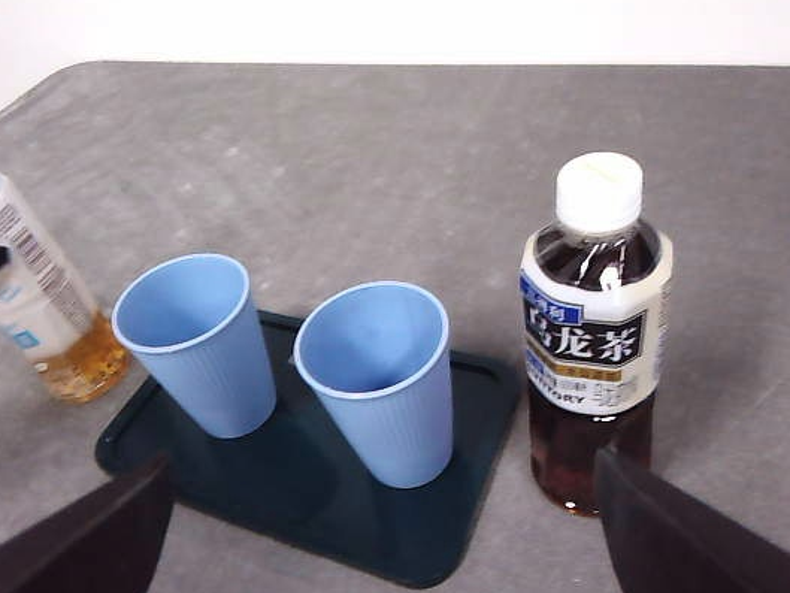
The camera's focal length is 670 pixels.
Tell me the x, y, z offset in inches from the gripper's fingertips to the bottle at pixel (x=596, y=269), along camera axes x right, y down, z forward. [3.2, -1.8, 5.4]
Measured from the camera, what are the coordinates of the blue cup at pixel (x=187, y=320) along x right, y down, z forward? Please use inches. [-5.1, 0.2, 17.5]
